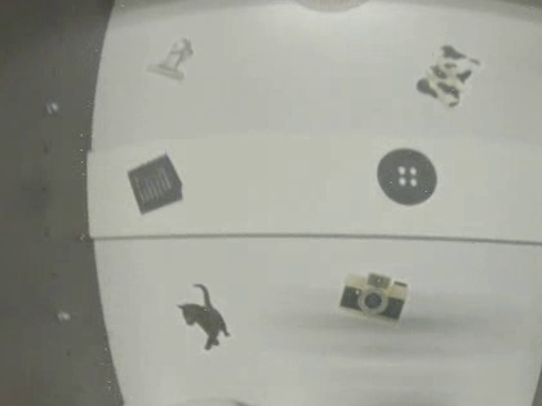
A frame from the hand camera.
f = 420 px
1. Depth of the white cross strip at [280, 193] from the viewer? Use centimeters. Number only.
29.1
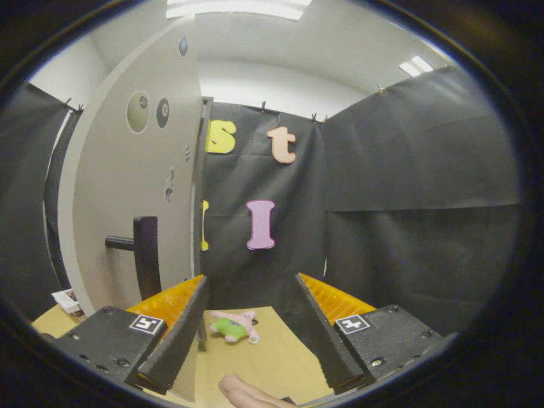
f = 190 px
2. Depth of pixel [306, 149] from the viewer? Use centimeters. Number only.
123.3
